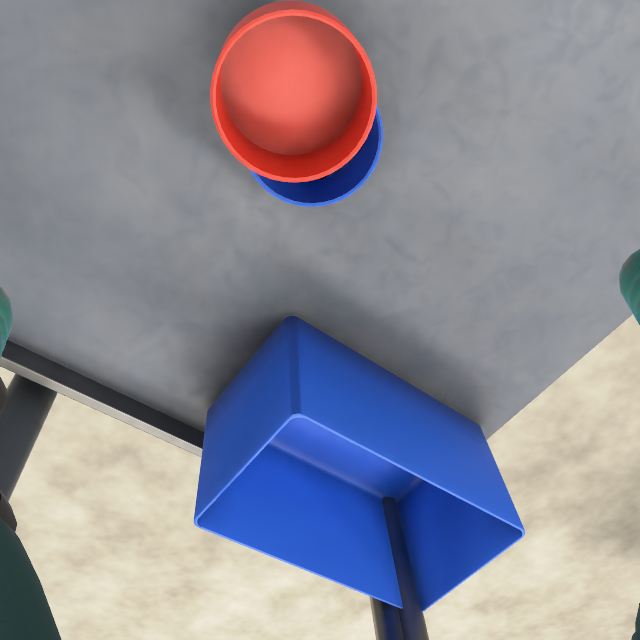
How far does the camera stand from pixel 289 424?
2.082ft

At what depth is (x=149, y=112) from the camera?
45.8 centimetres

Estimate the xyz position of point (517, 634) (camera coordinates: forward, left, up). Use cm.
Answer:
(242.4, -78.9, -125.7)

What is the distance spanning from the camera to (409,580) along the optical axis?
0.618m

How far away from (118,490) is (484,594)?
1389 mm

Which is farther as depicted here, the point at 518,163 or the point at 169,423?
the point at 169,423

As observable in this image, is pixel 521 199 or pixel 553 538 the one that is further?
pixel 553 538

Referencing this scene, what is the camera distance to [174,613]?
7.150ft

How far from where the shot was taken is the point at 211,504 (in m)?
0.531

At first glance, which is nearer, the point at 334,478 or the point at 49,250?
the point at 49,250

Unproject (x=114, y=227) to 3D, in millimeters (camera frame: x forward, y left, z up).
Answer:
(505, 171, 77)

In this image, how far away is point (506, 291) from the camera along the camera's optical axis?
0.568 meters

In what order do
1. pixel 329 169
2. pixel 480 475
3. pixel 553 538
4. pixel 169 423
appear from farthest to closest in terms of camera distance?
1. pixel 553 538
2. pixel 169 423
3. pixel 480 475
4. pixel 329 169

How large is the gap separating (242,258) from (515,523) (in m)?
0.336

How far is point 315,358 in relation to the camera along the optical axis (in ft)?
1.717

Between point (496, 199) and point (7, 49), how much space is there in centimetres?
39.1

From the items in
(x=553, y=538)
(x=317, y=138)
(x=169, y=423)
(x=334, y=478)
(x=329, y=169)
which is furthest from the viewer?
(x=553, y=538)

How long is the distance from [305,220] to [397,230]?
3.17 inches

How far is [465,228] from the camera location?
0.529m

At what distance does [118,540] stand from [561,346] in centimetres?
174.2

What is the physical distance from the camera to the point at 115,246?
0.515 m

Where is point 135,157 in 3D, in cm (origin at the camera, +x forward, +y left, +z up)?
(47.5, 14.5, 12.7)

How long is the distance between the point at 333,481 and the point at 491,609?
78.41 inches
